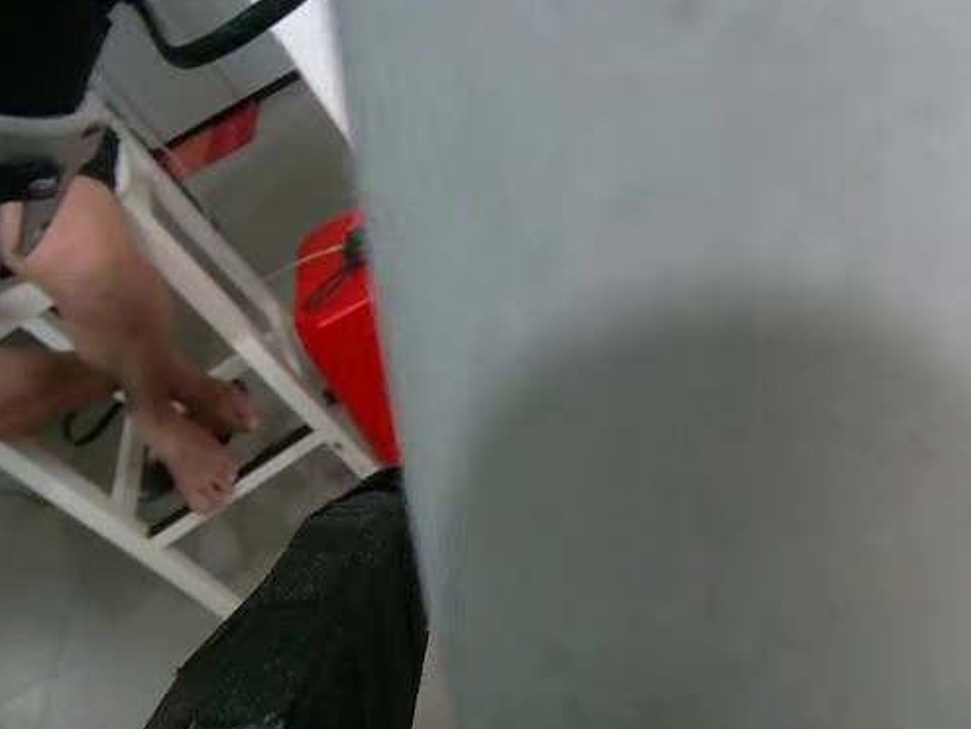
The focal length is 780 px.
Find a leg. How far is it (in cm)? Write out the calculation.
Location: (18, 390)
Endpoints: (24, 347), (42, 426)
Span in the image = √((42 - 24)² + (426 - 347)²) = 81 px
Physical span ≈ 9.5 cm
Depth = focal length · physical span / span in the image = 780 · 9.5 / 81 = 91.5 cm
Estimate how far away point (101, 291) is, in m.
0.85
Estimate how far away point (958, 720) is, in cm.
6.6
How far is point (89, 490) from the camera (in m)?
1.00
